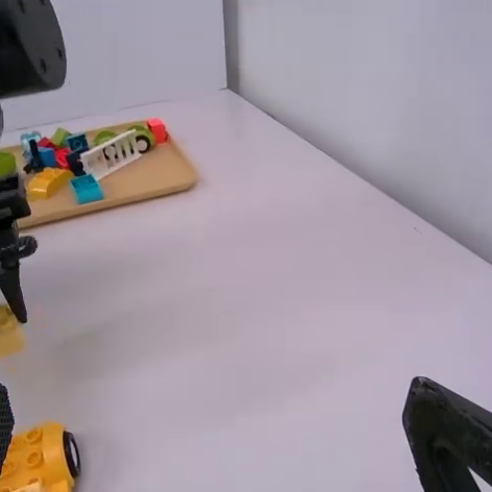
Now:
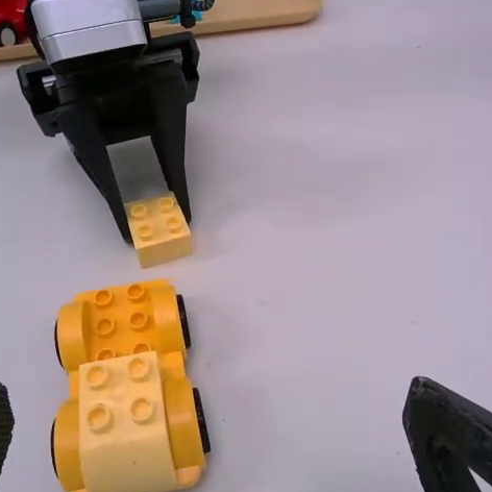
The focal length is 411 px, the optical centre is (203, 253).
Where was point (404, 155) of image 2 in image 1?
[254, 290]
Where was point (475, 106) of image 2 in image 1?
[307, 244]
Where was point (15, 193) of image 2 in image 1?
out of view
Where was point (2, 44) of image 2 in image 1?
out of view
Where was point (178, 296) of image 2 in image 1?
[66, 433]
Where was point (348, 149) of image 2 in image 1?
[212, 291]
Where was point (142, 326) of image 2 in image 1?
[36, 464]
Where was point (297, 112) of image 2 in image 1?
[175, 265]
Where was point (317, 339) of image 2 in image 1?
[181, 451]
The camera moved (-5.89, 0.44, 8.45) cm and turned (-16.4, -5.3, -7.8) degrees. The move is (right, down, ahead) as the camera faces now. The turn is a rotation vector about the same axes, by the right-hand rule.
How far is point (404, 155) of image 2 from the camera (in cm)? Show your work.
In image 1: (254, 290)
Lens distortion: small
Without the rotation = (254, 290) rotated by (16.4, 5.3, 7.8) degrees = (297, 181)
Disparity in x = 297 - 404 = -107 px
Pixels from centre = 297 - 203 = 94 px
Depth = (focal length * move right - pixels from centre * move ahead) / disparity = (411 * (-5.89) - 94 * 8.45) / (-107) = (-2420.79 - 794.3) / (-107) = -3215.09 / (-107) = 30.0 cm
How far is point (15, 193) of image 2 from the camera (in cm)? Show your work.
In image 1: out of view, so can't triangulate
Depth by eye ~ 28.5 cm
